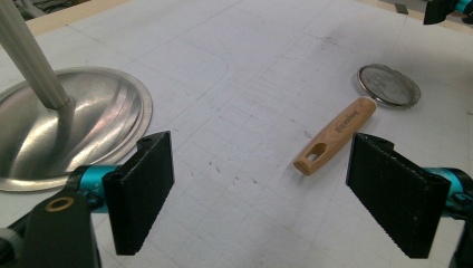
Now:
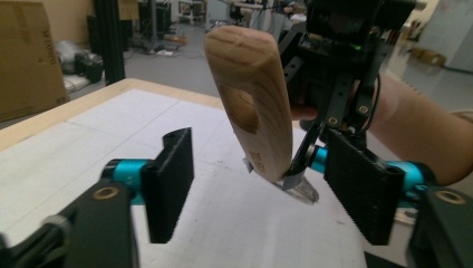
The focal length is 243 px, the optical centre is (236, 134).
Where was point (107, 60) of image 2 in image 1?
out of view
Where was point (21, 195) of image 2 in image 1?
[146, 37]
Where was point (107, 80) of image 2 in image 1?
out of view
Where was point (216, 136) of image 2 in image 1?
[323, 16]
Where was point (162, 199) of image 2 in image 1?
on the gripper
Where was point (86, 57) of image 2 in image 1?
out of view
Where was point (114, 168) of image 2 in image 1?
on the gripper
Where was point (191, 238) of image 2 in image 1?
[298, 93]
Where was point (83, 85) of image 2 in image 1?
out of view
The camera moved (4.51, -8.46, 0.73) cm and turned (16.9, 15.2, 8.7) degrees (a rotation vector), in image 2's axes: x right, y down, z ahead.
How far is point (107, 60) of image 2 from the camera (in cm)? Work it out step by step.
Match in image 1: out of view, so can't triangulate
Depth by eye ≈ 128.2 cm
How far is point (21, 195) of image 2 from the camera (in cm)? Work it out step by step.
Match in image 1: (146, 37)
Lens distortion: small
With the camera's turn undone = (146, 37) rotated by (-16.9, -15.2, -8.7) degrees = (62, 126)
Shift in y = 126 − 195 = -69 px
Pixels from centre = 126 − 134 = -8 px
Depth = (focal length × move down − pixels from centre × move ahead) / shift = (243 × (-8.46) − (-8) × 0.73) / (-69) = (-2055.78 − (-5.84)) / (-69) = -2049.94 / (-69) = 29.7 cm
